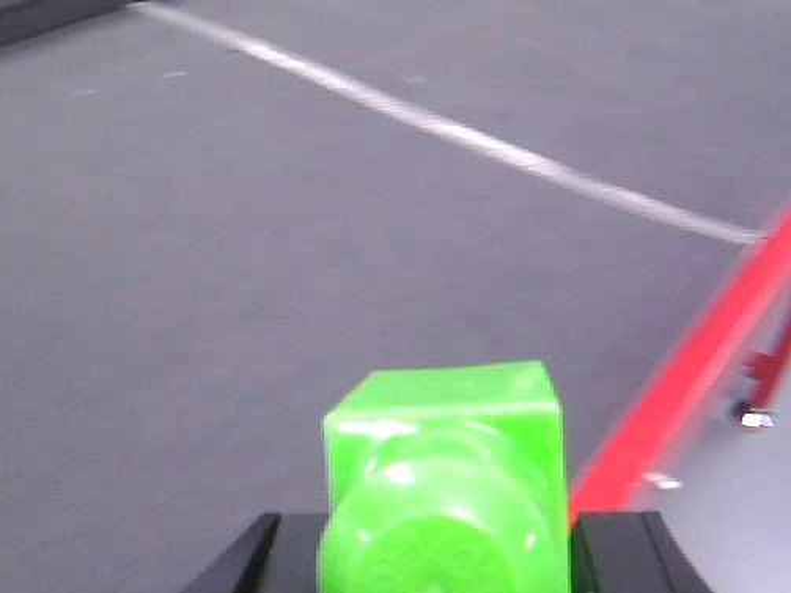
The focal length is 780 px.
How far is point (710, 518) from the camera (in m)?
1.72
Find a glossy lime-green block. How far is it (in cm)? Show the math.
Position in the image: (445, 573)
Edges: (320, 565), (568, 556)
Size in pixels = √((568 - 320)² + (565 - 556)²) = 248 px
Physical size ≈ 2.9 cm
Depth = focal length · physical size / size in pixels = 780 · 2.9 / 248 = 9.1 cm
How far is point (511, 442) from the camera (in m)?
0.10
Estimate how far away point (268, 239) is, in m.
0.69
